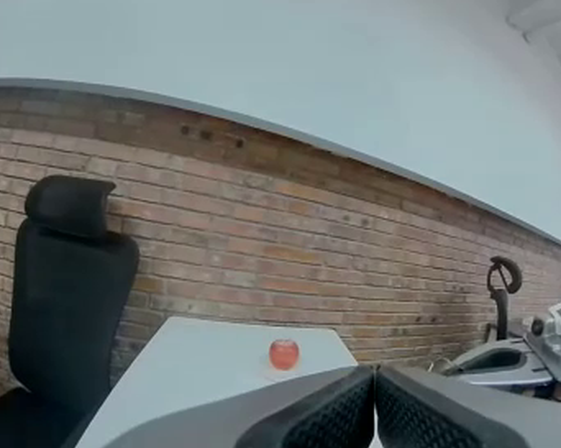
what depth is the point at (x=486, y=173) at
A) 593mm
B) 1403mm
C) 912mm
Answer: C) 912mm
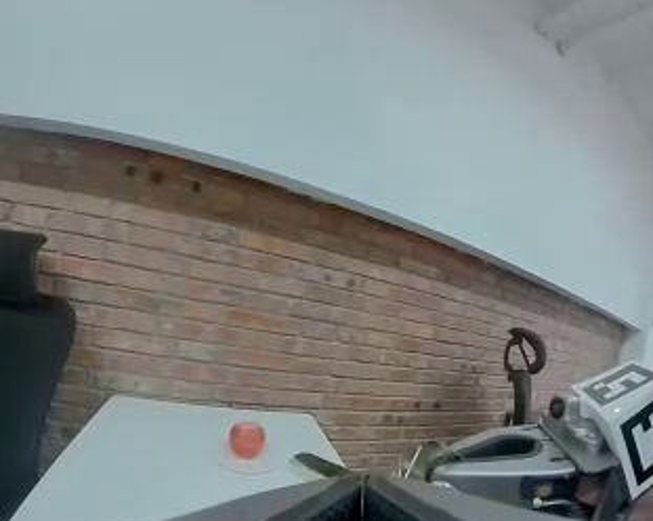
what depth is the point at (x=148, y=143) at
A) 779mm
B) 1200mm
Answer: A) 779mm
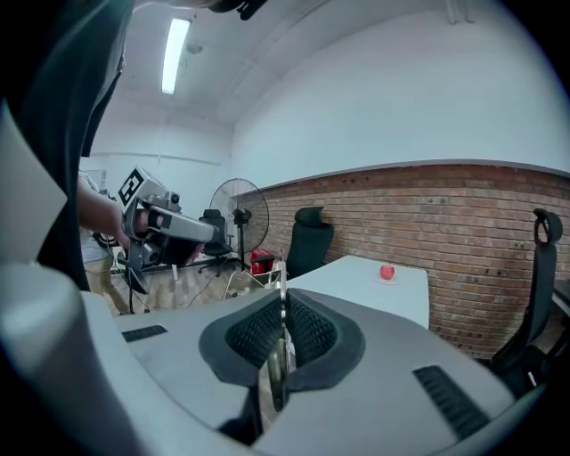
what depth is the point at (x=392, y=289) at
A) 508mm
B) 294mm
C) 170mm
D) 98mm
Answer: A) 508mm
